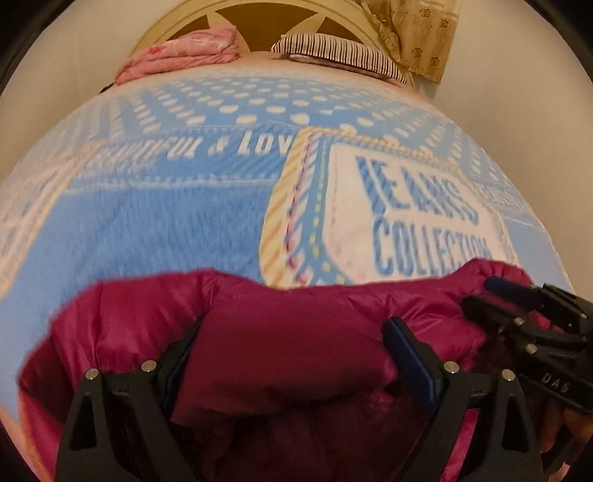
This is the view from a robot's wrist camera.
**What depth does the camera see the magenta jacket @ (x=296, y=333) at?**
Approximately 8.5 centimetres

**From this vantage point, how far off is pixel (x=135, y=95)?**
Approximately 35.9 centimetres

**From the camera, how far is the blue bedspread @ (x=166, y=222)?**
Approximately 14.5 centimetres

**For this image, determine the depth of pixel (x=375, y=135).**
Approximately 28.9 centimetres

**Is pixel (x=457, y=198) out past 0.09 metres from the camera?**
Yes

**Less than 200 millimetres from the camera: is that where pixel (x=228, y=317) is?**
Yes

